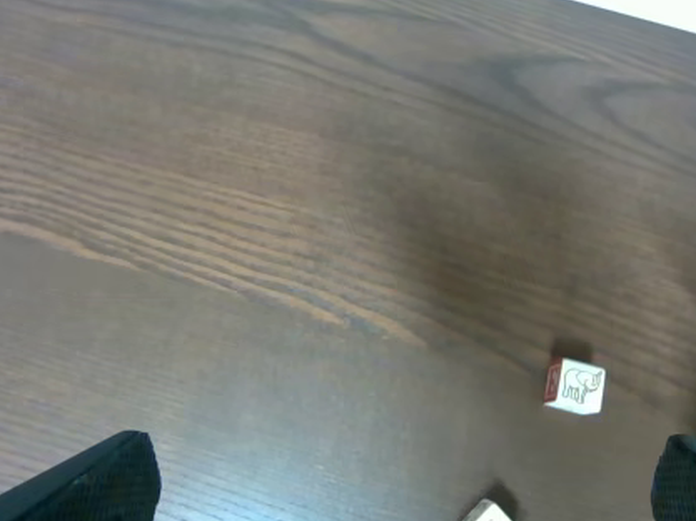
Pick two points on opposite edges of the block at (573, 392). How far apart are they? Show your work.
Real span ≈ 3.2 cm
Opposite edges: (571, 410), (579, 363)
Span in the image = √((579 − 571)² + (410 − 363)²) = 48 px
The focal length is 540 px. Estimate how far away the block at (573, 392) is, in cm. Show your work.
Distance = focal length × real span / span in the image = 540 × 3.2 / 48 = 36.0 cm
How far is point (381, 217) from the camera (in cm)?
41.9
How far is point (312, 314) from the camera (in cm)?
39.1
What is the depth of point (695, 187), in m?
0.450
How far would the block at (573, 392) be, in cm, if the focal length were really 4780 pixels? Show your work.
Distance = focal length × real span / span in the image = 4780 × 3.2 / 48 = 318.7 cm
